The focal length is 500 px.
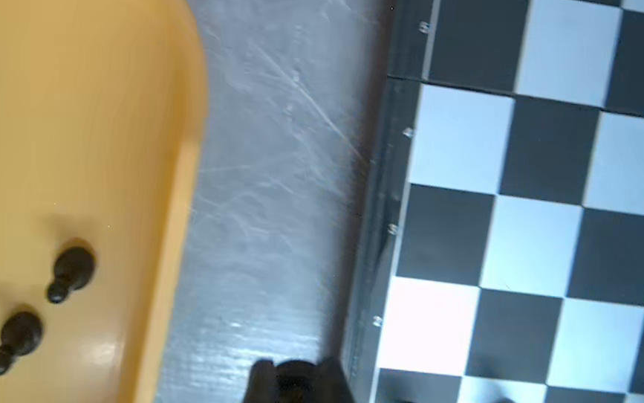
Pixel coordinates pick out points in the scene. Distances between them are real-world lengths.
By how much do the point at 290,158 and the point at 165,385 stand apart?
108mm

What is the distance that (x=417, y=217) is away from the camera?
0.657 ft

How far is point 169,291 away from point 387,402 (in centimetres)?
11.2

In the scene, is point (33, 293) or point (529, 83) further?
point (33, 293)

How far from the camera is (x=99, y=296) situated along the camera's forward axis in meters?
0.214

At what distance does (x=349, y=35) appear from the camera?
19.7cm

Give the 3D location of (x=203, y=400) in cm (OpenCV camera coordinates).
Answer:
(-5.3, 7.8, 23.5)

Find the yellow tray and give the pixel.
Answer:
[177,52]

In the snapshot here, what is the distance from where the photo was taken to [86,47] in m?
0.185

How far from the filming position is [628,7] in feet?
0.612

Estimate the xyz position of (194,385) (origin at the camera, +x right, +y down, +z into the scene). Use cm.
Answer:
(-5.6, 7.2, 23.3)

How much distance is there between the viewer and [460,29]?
7.14 inches

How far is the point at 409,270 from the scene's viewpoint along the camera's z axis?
0.206 metres

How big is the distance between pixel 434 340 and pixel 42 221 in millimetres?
164

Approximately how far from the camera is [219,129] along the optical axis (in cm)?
20.2

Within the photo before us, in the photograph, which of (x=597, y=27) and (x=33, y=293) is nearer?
(x=597, y=27)

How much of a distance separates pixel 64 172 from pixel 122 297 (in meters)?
0.054
